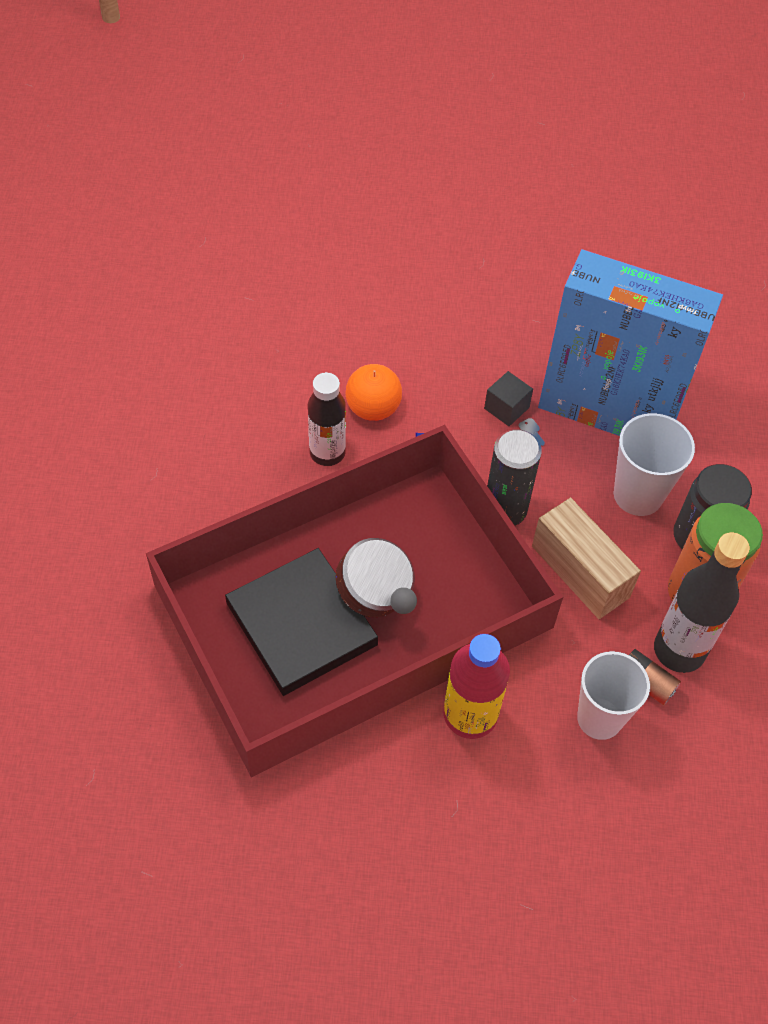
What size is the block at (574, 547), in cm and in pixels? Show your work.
Physical size ≈ 13.5 cm
Edge pixels: (543, 515), (625, 600)
Size in pixels = √((625 − 543)² + (600 − 515)²) = 118 px
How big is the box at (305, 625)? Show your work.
Physical size ≈ 13.6 cm
Edge pixels: (272, 571), (332, 669)
Size in pixels = √((332 − 272)² + (669 − 571)²) = 115 px
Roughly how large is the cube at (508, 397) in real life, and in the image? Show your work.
Physical size ≈ 5.4 cm
Edge pixels: (495, 415), (521, 380)
Size in pixels = √((521 − 495)² + (415 − 380)²) = 44 px
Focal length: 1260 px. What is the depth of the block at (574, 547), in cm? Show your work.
Depth = focal length × physical size ÷ size in pixels = 1260 × 13.5 ÷ 118 = 144.2 cm
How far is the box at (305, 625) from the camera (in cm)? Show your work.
Depth = focal length × physical size ÷ size in pixels = 1260 × 13.6 ÷ 115 = 149.0 cm
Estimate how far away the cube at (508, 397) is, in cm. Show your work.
Depth = focal length × physical size ÷ size in pixels = 1260 × 5.4 ÷ 44 = 154.6 cm
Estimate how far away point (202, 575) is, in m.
1.456
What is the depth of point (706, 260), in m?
1.742
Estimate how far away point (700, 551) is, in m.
1.348
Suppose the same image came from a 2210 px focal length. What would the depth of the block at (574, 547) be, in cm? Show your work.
Depth = focal length × physical size ÷ size in pixels = 2210 × 13.5 ÷ 118 = 252.8 cm
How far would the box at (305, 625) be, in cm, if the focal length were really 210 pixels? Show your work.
Depth = focal length × physical size ÷ size in pixels = 210 × 13.6 ÷ 115 = 24.8 cm
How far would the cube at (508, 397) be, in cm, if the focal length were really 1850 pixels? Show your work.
Depth = focal length × physical size ÷ size in pixels = 1850 × 5.4 ÷ 44 = 227.0 cm
